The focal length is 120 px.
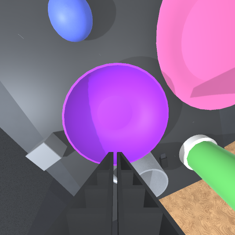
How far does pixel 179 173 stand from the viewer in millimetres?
321

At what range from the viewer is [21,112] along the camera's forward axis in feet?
0.731

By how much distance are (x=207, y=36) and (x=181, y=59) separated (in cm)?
5.9

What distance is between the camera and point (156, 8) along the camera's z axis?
20.4 cm

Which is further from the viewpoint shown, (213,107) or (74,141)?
(213,107)

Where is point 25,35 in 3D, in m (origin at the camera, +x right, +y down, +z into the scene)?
(-0.142, -0.128, 0.191)

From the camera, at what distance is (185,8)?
0.668ft

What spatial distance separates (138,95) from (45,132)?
7.68 inches

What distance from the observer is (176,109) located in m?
0.265

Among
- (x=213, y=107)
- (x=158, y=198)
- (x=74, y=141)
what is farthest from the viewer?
(x=158, y=198)

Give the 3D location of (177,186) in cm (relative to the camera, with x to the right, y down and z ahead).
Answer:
(16.7, 19.2, 33.5)

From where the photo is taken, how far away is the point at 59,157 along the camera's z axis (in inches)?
8.45

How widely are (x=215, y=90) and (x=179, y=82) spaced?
0.088 meters

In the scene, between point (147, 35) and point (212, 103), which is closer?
point (147, 35)

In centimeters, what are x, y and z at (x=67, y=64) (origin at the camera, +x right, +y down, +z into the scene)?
(-8.7, -9.0, 21.0)

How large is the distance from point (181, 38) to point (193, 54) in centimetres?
3.9

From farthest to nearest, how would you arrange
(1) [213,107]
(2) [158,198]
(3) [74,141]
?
1. (2) [158,198]
2. (1) [213,107]
3. (3) [74,141]

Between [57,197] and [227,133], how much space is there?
4.400ft

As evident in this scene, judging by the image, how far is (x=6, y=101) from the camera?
0.214 meters

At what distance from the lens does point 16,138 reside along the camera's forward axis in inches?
9.25

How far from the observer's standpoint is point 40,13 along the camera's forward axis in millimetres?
185

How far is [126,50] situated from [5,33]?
0.616ft
